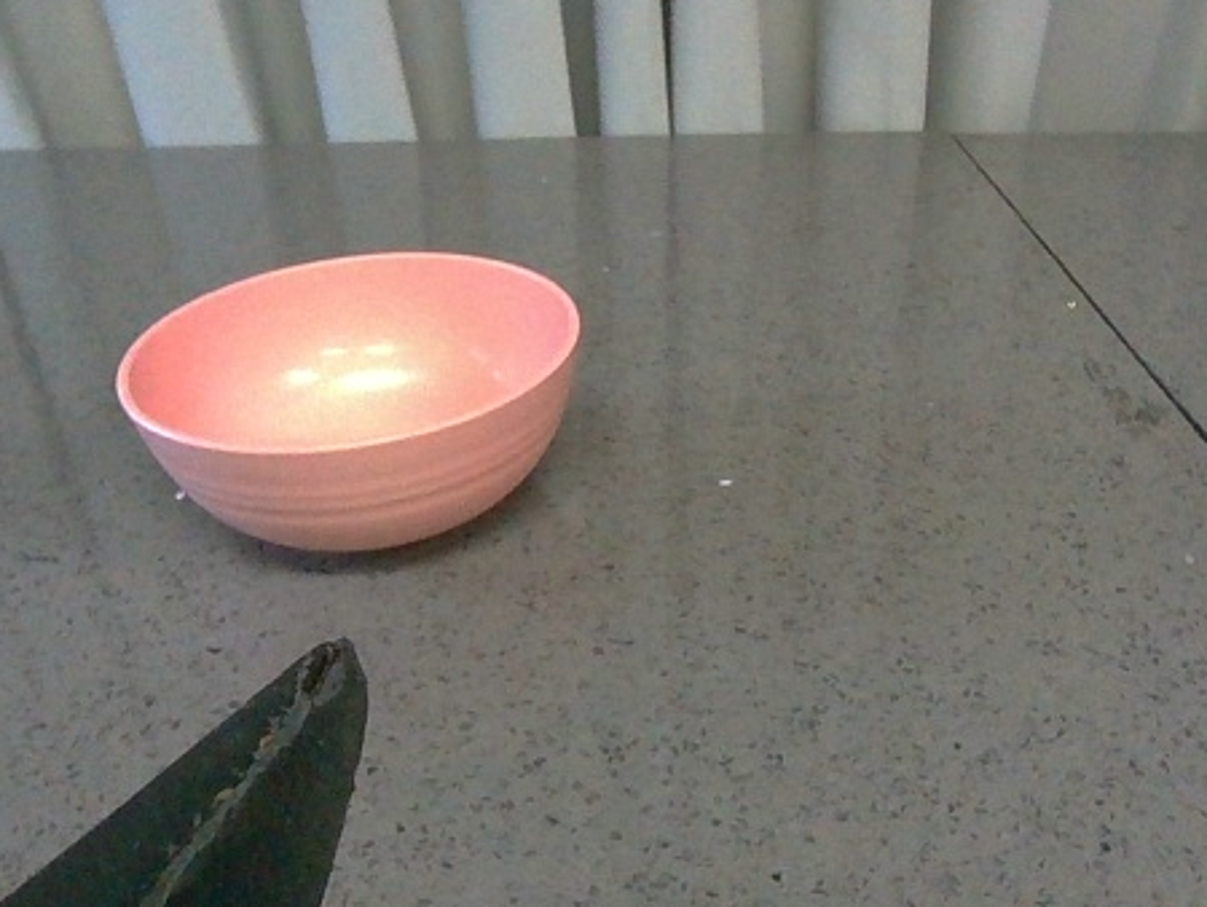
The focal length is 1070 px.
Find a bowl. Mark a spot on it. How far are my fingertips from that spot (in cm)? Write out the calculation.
Where the fingertips would meet: at (761, 663), depth ≈ 10.0 cm
Bowl: at (350, 398), depth ≈ 38.8 cm
Ahead = object depth - fingertip depth = 38.8 - 10.0 = 28.8 cm
Right of the fingertips ≈ -12.7 cm
Down from the fingertips ≈ -3.2 cm
Total distance = √(ahead² + right² + down²) = √(28.8² + (-12.7)² + (-3.2)²) = 31.6 cm
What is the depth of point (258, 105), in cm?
72.8
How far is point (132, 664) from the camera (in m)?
0.28
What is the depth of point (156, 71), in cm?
70.3
